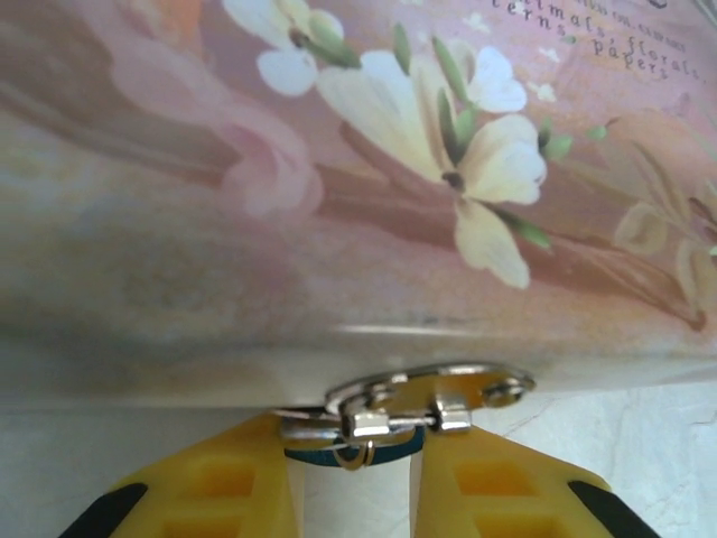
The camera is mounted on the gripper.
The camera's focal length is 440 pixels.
Between pixel x=183, y=491 and pixel x=691, y=428, the greater distance from the camera belongs to pixel x=691, y=428.
Between pixel x=73, y=516 and pixel x=281, y=508, the greater distance from the camera belongs to pixel x=73, y=516.
Between pixel x=143, y=485 and pixel x=221, y=420, the greater distance from the camera belongs to pixel x=221, y=420.
Pixel x=622, y=473 appears at a camera distance of 0.16 metres.
The 3D distance between pixel x=691, y=428 and pixel x=143, y=485 comes to 0.21 metres.
Pixel x=221, y=420 and pixel x=183, y=491 sit about 0.04 metres from each other.
